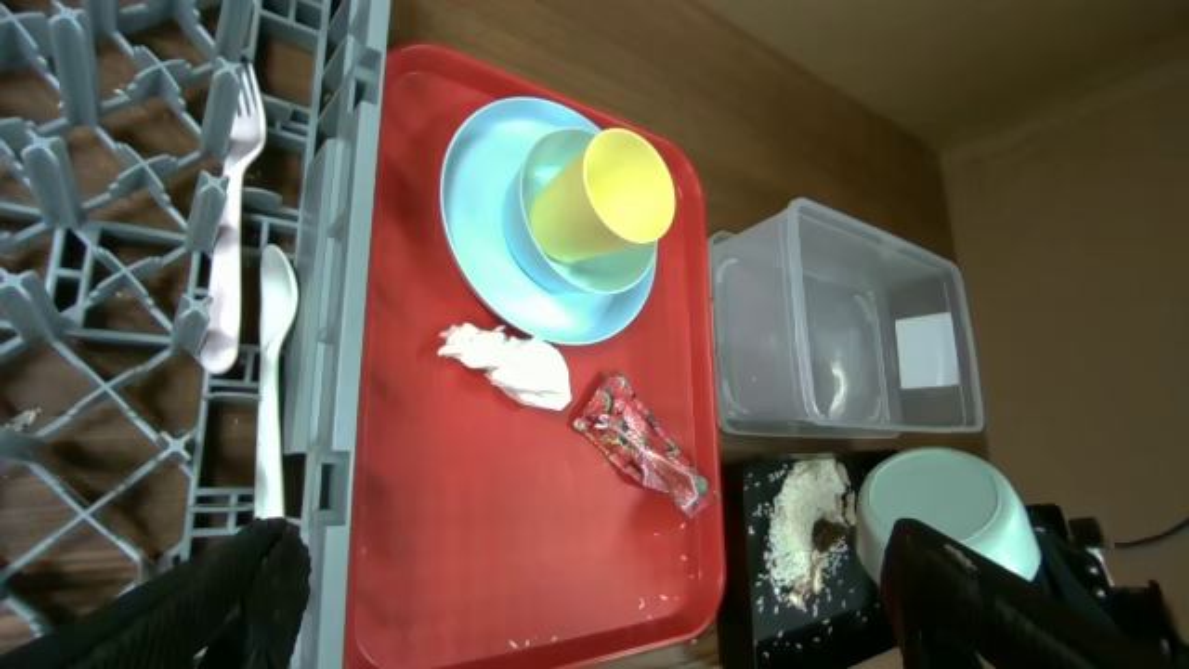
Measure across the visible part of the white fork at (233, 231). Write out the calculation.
Actual span ≈ 15.1 cm
Opposite edges: (215, 373), (254, 76)
Apparent span = √((254 - 215)² + (373 - 76)²) = 300 px
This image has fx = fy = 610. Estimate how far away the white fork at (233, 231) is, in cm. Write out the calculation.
Distance = focal length × actual span / apparent span = 610 × 15.1 / 300 = 30.7 cm
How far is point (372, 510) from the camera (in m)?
0.340
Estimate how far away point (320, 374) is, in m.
0.276
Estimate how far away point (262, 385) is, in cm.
29.4
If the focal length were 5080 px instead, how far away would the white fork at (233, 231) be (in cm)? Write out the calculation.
Distance = focal length × actual span / apparent span = 5080 × 15.1 / 300 = 255.7 cm
